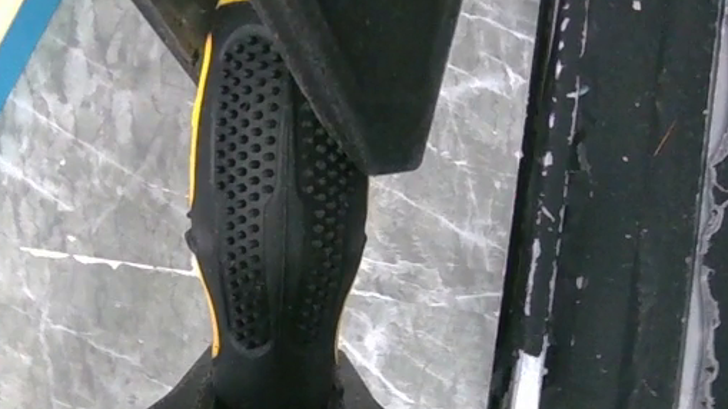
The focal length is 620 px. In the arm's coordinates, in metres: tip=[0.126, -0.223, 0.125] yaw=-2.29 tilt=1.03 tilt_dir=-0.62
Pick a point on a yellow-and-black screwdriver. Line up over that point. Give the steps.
Yellow-and-black screwdriver: at (278, 192)
Where the gripper would land: (337, 365)
Gap right in the image: about 0.011 m (measured parallel to the ground, though from here the point appears left of the landing spot)
Gap up in the image: about 0.024 m
Image right, in the arm's axes = (cos(yaw), sin(yaw)) = (cos(-2.29), sin(-2.29)) = (-0.659, -0.752)
Image up, in the arm's axes = (-sin(yaw), cos(yaw)) = (0.752, -0.659)
Move = gap right * image right + gap up * image up = 0.011 * (-0.659, -0.752) + 0.024 * (0.752, -0.659) = (0.011, -0.024) m
Goal = tip + move = (0.126, -0.223) + (0.011, -0.024) = (0.137, -0.247) m
Length of the move = sqrt(0.011^2 + (-0.024)^2) = 0.026 m
Already lined up (within 0.02 m)? 0.026 >= 0.02, so no
